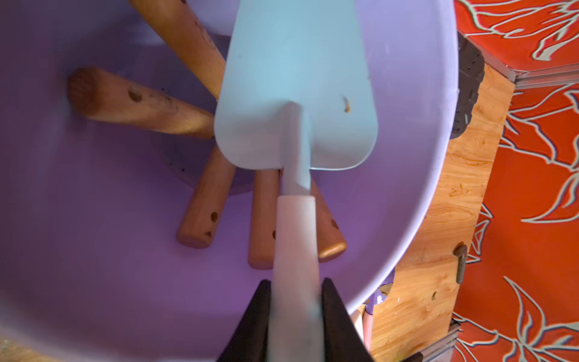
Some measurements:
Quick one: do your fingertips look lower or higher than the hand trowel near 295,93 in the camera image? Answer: lower
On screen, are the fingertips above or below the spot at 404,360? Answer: above
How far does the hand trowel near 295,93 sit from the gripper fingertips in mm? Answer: 91
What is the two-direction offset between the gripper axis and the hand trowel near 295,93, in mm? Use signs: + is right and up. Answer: (1, 76)
